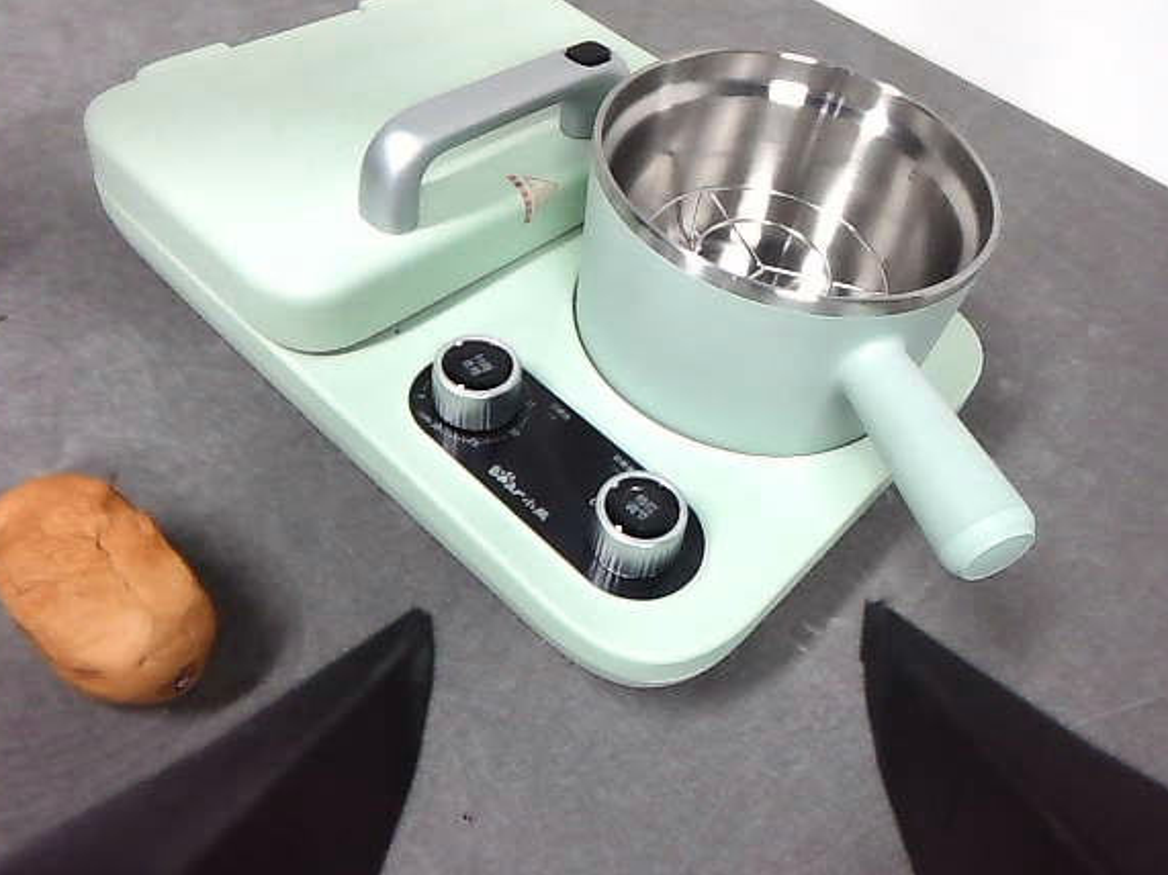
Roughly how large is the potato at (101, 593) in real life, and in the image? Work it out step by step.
Real size ≈ 9.2 cm
Endpoints: (19, 486), (179, 694)
Size in the image = √((179 − 19)² + (694 − 486)²) = 262 px
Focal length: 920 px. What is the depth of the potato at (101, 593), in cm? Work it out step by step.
Depth = focal length × real size ÷ size in the image = 920 × 9.2 ÷ 262 = 32.3 cm
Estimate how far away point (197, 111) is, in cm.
39.4
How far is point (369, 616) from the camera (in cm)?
35.6
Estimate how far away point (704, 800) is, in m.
0.331
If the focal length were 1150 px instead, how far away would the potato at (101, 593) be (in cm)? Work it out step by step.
Depth = focal length × real size ÷ size in the image = 1150 × 9.2 ÷ 262 = 40.4 cm
